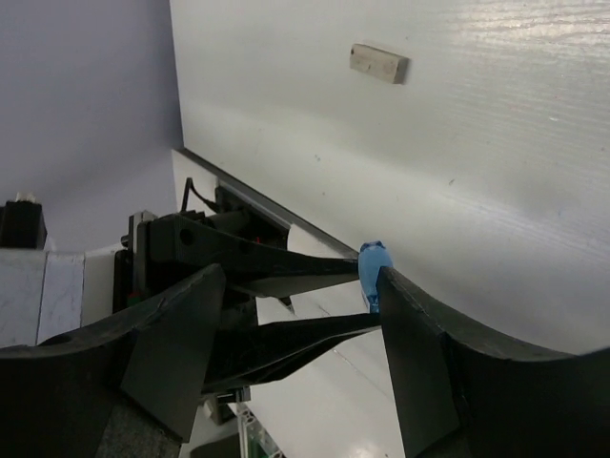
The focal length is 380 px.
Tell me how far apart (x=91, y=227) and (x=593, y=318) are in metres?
0.761

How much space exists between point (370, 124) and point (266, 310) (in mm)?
378

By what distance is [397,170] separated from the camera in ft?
1.089

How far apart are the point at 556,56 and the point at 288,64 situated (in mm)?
270

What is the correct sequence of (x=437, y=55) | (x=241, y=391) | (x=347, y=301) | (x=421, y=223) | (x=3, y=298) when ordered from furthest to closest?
(x=347, y=301) > (x=421, y=223) > (x=437, y=55) > (x=241, y=391) > (x=3, y=298)

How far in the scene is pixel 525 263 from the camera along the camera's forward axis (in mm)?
264

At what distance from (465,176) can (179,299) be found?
24.2 centimetres

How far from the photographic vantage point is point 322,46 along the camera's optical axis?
1.193ft

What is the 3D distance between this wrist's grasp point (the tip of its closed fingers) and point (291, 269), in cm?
3.7

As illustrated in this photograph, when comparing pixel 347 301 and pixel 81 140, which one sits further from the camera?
pixel 81 140

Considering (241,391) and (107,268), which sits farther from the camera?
(241,391)

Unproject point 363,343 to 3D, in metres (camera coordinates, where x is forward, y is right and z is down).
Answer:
(0.429, 0.058, 0.134)

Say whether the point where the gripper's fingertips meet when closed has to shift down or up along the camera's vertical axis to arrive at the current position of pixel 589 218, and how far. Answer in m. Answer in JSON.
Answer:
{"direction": "up", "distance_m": 0.024}

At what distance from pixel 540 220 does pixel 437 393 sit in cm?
21.8

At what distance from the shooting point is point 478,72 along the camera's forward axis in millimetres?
256

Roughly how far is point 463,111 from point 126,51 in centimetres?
59.3

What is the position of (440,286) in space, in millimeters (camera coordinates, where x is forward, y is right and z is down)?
(328, 112, 53)

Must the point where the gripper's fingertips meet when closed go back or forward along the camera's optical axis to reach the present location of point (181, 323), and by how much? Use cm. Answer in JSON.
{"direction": "back", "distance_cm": 4.6}

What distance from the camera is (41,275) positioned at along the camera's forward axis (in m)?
0.100

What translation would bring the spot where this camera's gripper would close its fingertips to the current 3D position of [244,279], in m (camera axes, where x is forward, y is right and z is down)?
(0.025, -0.026, 0.005)

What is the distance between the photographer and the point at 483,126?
263mm

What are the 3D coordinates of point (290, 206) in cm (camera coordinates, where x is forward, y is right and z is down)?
(48.2, -3.0, -2.5)

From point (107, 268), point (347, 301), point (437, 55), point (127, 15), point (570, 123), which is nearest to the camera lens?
point (107, 268)

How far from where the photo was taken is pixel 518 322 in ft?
0.918

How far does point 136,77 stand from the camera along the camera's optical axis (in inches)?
25.63

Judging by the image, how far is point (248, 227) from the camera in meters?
0.546
